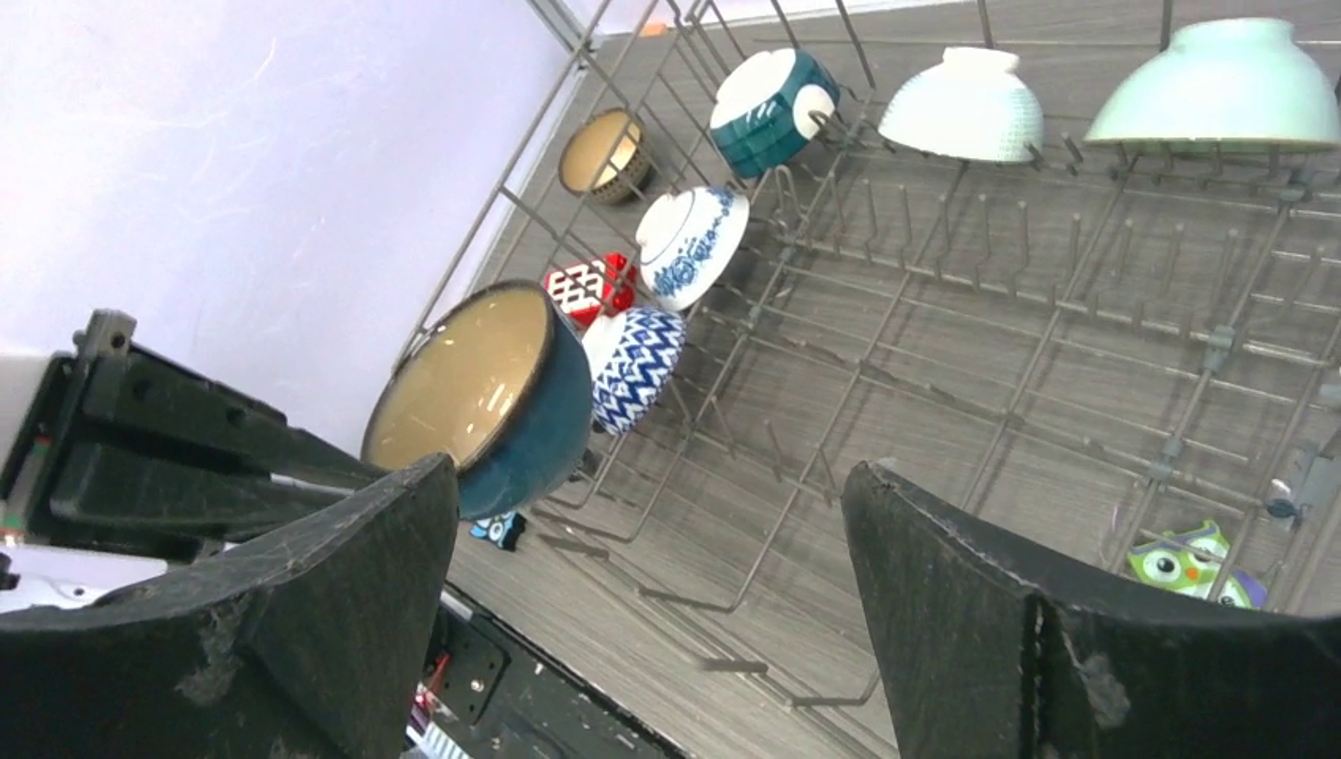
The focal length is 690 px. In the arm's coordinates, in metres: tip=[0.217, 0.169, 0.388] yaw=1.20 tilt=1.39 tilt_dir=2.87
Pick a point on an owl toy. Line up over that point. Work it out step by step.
Owl toy: at (1171, 568)
Where the gripper would land: (955, 653)
Gap right in the image ≈ 0.126 m
Gap up in the image ≈ 0.034 m
Image right, in the arm's axes = (cos(yaw), sin(yaw)) = (cos(1.20), sin(1.20)) = (0.362, 0.932)
Image up, in the arm's axes = (-sin(yaw), cos(yaw)) = (-0.932, 0.362)
Move = gap right × image right + gap up × image up = 0.126 × (0.362, 0.932) + 0.034 × (-0.932, 0.362) = (0.014, 0.130) m
New position = tip + move = (0.217, 0.169) + (0.014, 0.130) = (0.231, 0.299) m
Distance to move = √(0.014² + 0.130²) = 0.131 m
Lined up before moving (within 0.02 m)? 0.131 ≥ 0.02, so no
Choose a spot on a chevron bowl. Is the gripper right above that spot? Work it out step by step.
Chevron bowl: at (634, 339)
Where the gripper would land: (955, 653)
Gap right in the image ≈ -0.170 m
Gap up in the image ≈ 0.227 m
Image right, in the arm's axes = (cos(yaw), sin(yaw)) = (cos(1.20), sin(1.20)) = (0.362, 0.932)
Image up, in the arm's axes = (-sin(yaw), cos(yaw)) = (-0.932, 0.362)
Move = gap right × image right + gap up × image up = -0.170 × (0.362, 0.932) + 0.227 × (-0.932, 0.362) = (-0.273, -0.076) m
New position = tip + move = (0.217, 0.169) + (-0.273, -0.076) = (-0.056, 0.093) m
Distance to move = √((-0.273)² + (-0.076)²) = 0.283 m
Lined up (within 0.02 m)? 0.283 ≥ 0.02, so no
